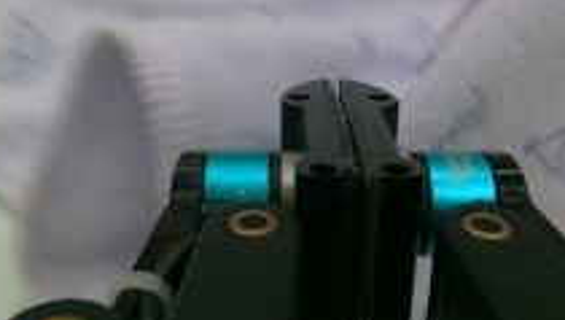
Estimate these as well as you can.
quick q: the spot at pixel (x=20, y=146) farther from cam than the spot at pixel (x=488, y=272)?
yes
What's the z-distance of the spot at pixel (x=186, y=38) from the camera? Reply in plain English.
It's about 7.7 inches away.
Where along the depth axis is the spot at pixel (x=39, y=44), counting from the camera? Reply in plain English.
It's about 7.9 inches away.
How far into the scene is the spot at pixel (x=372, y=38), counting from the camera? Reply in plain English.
Roughly 7.7 inches from the viewpoint.
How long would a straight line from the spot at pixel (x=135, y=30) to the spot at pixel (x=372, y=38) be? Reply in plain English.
It's about 3.2 inches.
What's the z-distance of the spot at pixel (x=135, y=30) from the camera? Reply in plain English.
Somewhere near 7.8 inches.
